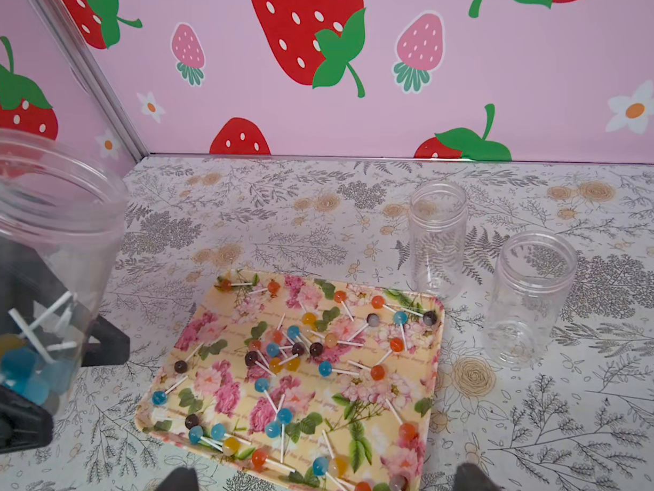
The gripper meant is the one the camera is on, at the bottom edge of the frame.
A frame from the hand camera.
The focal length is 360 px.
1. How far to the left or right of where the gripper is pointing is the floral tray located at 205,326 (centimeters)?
15.3 left
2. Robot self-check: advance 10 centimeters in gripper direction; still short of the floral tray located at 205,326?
Yep.
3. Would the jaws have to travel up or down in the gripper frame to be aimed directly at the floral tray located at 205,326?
down
